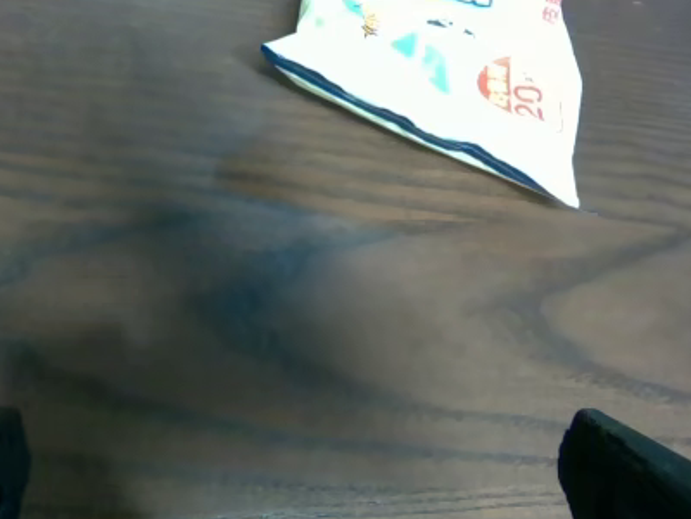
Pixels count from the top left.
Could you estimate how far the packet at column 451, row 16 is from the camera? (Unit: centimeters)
About 21.7 cm.
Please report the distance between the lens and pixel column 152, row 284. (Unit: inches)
About 7.0 in.
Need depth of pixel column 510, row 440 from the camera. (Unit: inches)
About 8.0 in.
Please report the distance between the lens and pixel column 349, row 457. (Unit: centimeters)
About 18.4 cm.
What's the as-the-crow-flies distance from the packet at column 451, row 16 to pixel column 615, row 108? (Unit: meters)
About 0.103 m.
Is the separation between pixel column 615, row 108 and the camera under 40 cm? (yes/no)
Yes.
